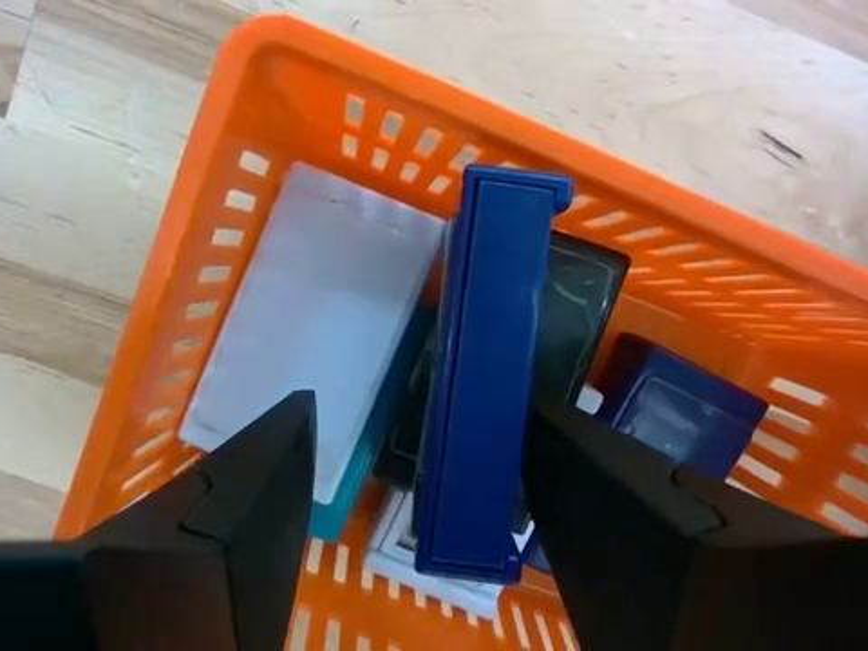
fingertip centering move for the orange tray at pixel (x=812, y=317) (inches) = 3.2 to the right / 0.6 up
gripper advance to level with the orange tray at pixel (x=812, y=317) (inches) = 0.7
